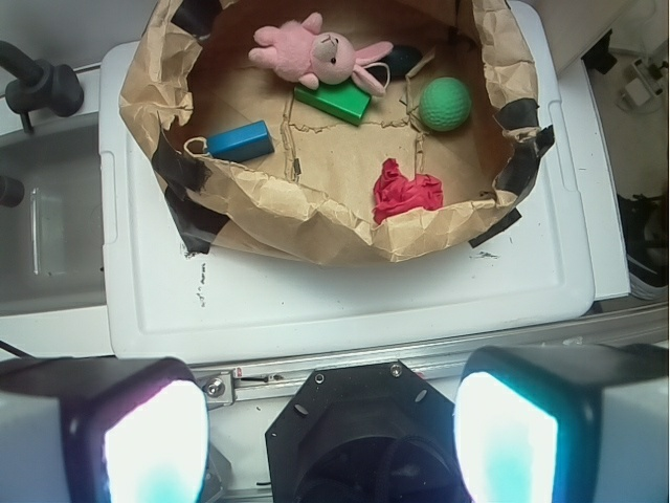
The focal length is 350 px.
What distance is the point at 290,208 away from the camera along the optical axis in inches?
7.52

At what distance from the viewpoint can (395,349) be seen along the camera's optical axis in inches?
11.53

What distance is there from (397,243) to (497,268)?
0.508 feet

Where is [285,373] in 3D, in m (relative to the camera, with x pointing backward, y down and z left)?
(-0.291, 0.099, 0.028)

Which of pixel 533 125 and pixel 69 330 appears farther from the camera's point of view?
pixel 69 330

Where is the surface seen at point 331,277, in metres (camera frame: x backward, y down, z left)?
(-0.298, 0.018, -0.011)

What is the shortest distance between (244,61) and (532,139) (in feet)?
0.84

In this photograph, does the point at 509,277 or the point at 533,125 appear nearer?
the point at 533,125

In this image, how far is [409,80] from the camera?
306 millimetres

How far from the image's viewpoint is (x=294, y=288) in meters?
0.30

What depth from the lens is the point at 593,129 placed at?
0.30m

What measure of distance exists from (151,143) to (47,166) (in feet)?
0.67

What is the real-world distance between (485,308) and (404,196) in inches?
4.87

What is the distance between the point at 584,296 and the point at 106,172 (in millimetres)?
448

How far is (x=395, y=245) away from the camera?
0.645ft

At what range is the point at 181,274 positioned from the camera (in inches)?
11.70

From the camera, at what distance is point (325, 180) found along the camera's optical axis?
1.001ft

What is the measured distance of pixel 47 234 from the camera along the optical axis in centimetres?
31.4

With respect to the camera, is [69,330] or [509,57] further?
[69,330]

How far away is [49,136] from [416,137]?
0.35 meters

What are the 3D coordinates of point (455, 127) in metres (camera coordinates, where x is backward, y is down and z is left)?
(-0.292, -0.111, -0.118)
